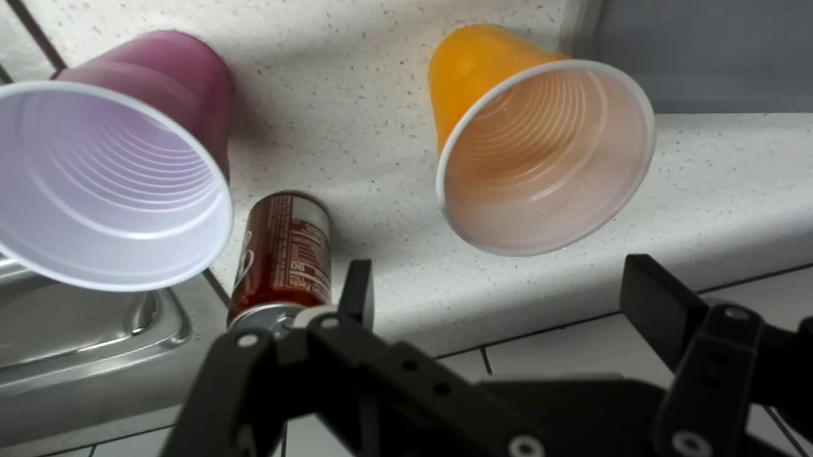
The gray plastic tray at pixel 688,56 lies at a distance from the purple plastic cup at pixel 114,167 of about 33.7 centimeters.
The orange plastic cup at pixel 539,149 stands 12.2 centimeters high.
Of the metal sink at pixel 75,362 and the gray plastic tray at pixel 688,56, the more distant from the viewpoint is the metal sink.
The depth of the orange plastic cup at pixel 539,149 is 24.8 centimeters.
